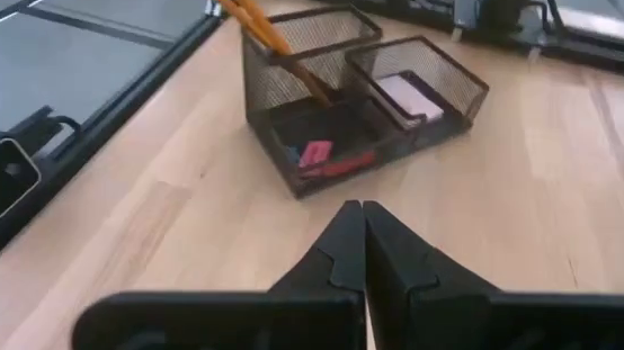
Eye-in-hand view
[INFO] camera-to-surface at (321, 50) distance: 268 mm
[INFO] closer: the surface at (304, 269) or the surface at (358, 91): the surface at (304, 269)
[INFO] range to the surface at (213, 98): 368 mm
[INFO] depth at the surface at (95, 224): 267 mm
